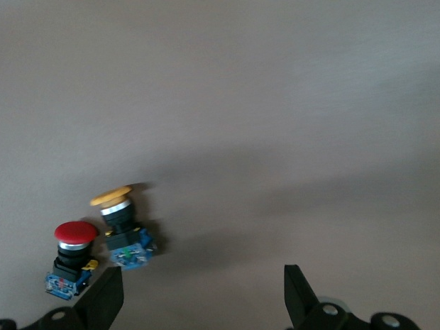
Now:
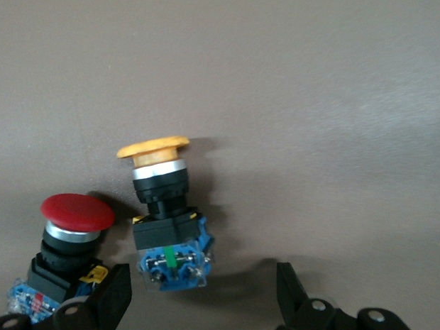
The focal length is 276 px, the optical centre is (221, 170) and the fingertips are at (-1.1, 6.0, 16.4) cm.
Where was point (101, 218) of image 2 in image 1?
[88, 234]
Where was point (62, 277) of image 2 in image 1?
[72, 268]
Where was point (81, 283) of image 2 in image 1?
[83, 270]
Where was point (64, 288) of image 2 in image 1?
[74, 274]
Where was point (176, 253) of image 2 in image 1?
[129, 250]
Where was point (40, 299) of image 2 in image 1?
[62, 281]
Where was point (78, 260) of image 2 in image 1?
[79, 258]
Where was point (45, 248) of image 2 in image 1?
[60, 254]
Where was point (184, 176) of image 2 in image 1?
[130, 208]
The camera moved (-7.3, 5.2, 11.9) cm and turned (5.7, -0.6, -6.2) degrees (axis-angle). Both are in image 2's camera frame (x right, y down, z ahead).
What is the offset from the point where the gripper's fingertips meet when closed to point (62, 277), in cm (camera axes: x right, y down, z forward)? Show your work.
Match in image 1: (72, 268)
Lens distortion: small
Without the rotation = (72, 268) rotated by (-5.7, 0.6, 6.2) degrees = (59, 282)
Parallax in y = 282 - 277 = 5 px, too small to triangulate
Depth ~ 15.3 cm
Right of the camera = (x - centre x) * depth / focal length = (62 - 221) * 15.3 / 276 = -8.8 cm
Down from the camera = (y - centre y) * depth / focal length = (277 - 170) * 15.3 / 276 = 5.9 cm
From the fingertips = (right, down, depth) - fingertips = (-8.8, 5.9, 15.3) - (-1.1, 6.0, 16.4) = (-7.7, -0.1, -1.1) cm
Would closing now pinch that exact spot? no
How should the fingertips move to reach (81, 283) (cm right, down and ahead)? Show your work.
Match in image 1: (83, 270)
Lens distortion: small
Without the rotation = (83, 270) rotated by (-5.7, 0.6, 6.2) degrees = (69, 285)
Parallax in x = 69 - 81 = -12 px
Pixels from centre = 69 - 221 = -152 px
Depth = (focal length * move right - pixels from centre * move ahead) / parallax = (276 * (-7.3) - (-152) * 11.9) / (-12) = (-2014.8 - (-1808.8)) / (-12) = -206 / (-12) = 17.2 cm
Right of the camera = (x - centre x) * depth / focal length = (81 - 221) * 17.2 / 276 = -8.7 cm
Down from the camera = (y - centre y) * depth / focal length = (283 - 170) * 17.2 / 276 = 7.0 cm
From the fingertips = (right, down, depth) - fingertips = (-8.7, 7.0, 17.2) - (-1.1, 6.0, 16.4) = (-7.6, 1.0, 0.8) cm
Would closing now pinch that exact spot? no
